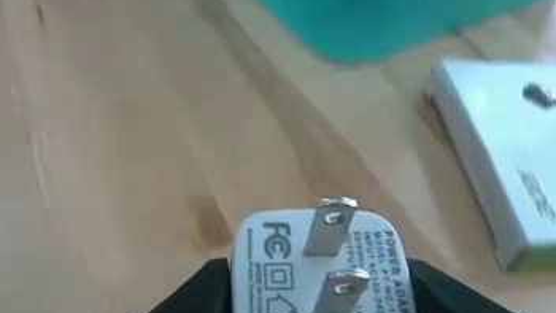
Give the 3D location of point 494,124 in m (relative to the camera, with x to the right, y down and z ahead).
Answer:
(0.073, -0.010, 0.176)

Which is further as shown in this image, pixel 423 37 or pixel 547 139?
pixel 423 37

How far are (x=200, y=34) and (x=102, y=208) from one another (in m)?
0.091

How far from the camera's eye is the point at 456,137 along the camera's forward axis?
183 mm

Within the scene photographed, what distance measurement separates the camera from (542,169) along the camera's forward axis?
165mm

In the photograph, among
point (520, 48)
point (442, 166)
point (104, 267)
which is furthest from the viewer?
point (520, 48)

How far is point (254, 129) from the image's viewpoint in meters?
0.179

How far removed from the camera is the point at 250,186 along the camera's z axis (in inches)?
6.36

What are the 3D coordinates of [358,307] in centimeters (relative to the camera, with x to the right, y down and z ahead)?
(1.3, 2.4, 8.1)

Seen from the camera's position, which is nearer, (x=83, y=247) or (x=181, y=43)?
(x=83, y=247)

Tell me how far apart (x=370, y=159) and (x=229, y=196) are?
5.1 cm

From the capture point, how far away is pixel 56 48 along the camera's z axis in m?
0.194

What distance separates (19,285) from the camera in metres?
0.129

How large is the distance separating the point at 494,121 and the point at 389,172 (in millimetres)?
40

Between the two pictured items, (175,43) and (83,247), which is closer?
(83,247)

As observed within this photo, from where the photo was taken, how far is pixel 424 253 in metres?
0.154

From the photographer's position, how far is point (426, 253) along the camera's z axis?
154mm

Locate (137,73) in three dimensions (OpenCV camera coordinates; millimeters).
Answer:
(-51, -29, 190)

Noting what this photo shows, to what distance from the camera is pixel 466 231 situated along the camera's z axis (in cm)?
16.2

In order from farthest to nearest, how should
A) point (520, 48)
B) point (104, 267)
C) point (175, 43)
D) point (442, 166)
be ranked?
point (520, 48) > point (175, 43) > point (442, 166) > point (104, 267)

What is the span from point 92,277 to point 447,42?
17.7 cm

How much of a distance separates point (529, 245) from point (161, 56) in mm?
141
